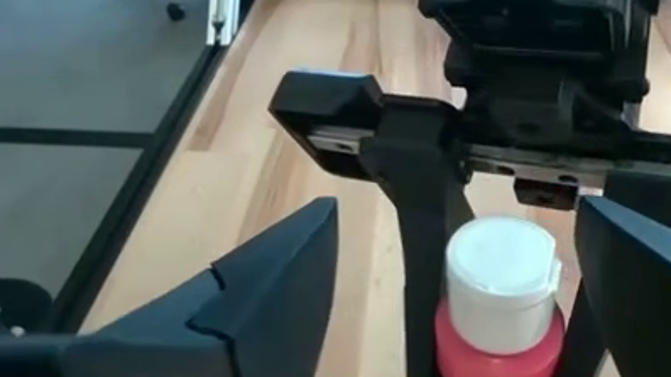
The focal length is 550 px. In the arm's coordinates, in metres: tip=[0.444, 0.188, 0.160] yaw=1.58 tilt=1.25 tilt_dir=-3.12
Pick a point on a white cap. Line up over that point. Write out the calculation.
White cap: pixel (506, 264)
Going straight down, the gripper lands at: (470, 288)
Gap right in the picture ≈ 0.009 m
Gap up in the picture ≈ 0.006 m
Picture right, in the arm's axes = (cos(yaw), sin(yaw)) = (cos(1.58), sin(1.58)) = (-0.009, 1.000)
Picture up, in the arm's axes = (-sin(yaw), cos(yaw)) = (-1.000, -0.009)
Move = gap right × picture right + gap up × picture up = 0.009 × (-0.009, 1.000) + 0.006 × (-1.000, -0.009) = (-0.006, 0.009) m
New position = tip + move = (0.444, 0.188) + (-0.006, 0.009) = (0.438, 0.197) m
Distance to move = √((-0.006)² + 0.009²) = 0.011 m
Lined up before moving (within 0.02 m)? 0.011 < 0.02, so yes
